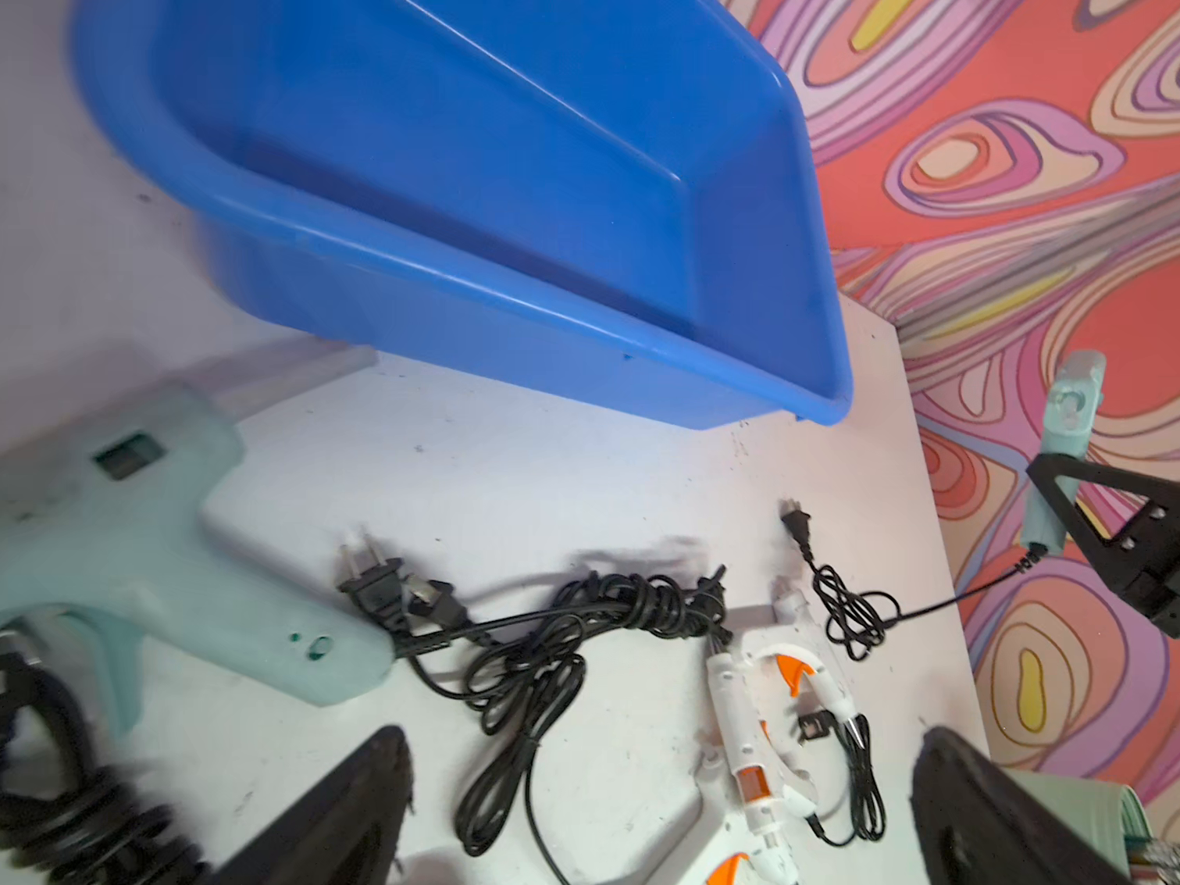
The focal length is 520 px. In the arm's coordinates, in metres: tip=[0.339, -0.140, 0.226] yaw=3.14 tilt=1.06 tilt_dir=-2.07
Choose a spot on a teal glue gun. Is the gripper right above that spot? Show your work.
Teal glue gun: at (61, 541)
Where the gripper would land: (364, 724)
Offset right in the image ≈ -0.111 m
Offset up in the image ≈ 0.055 m
Image right, in the arm's axes = (cos(yaw), sin(yaw)) = (cos(3.14), sin(3.14)) = (-1.000, 0.002)
Image up, in the arm's axes = (-sin(yaw), cos(yaw)) = (-0.002, -1.000)
Move = offset right × image right + offset up × image up = -0.111 × (-1.000, 0.002) + 0.055 × (-0.002, -1.000) = (0.111, -0.055) m
Target = tip + move = (0.339, -0.140) + (0.111, -0.055) = (0.450, -0.195) m
Distance to move = √(0.111² + (-0.055)²) = 0.124 m
Lined up (within 0.02 m)? 0.124 ≥ 0.02, so no
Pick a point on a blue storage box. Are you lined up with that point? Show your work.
Blue storage box: at (509, 190)
Where the gripper would land: (364, 724)
Offset right in the image ≈ 0.027 m
Offset up in the image ≈ 0.328 m
Image right, in the arm's axes = (cos(yaw), sin(yaw)) = (cos(3.14), sin(3.14)) = (-1.000, 0.002)
Image up, in the arm's axes = (-sin(yaw), cos(yaw)) = (-0.002, -1.000)
Move = offset right × image right + offset up × image up = 0.027 × (-1.000, 0.002) + 0.328 × (-0.002, -1.000) = (-0.028, -0.328) m
Target = tip + move = (0.339, -0.140) + (-0.028, -0.328) = (0.311, -0.468) m
Distance to move = √((-0.028)² + (-0.328)²) = 0.329 m
Lined up (within 0.02 m)? 0.329 ≥ 0.02, so no
